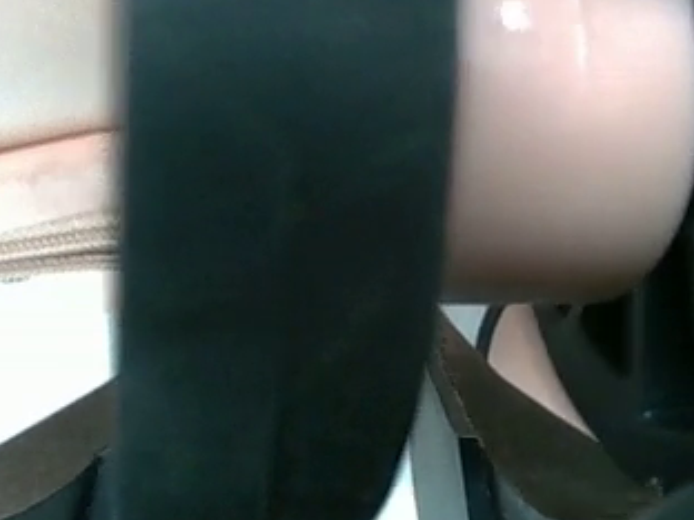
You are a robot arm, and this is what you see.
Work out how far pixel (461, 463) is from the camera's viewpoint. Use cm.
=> I'd estimate 8.3 centimeters.
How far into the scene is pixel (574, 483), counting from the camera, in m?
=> Roughly 0.076 meters from the viewpoint.
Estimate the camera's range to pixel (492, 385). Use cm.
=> The camera is 10.5 centimeters from pixel (492, 385).
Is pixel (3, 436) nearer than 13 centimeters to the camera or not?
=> no
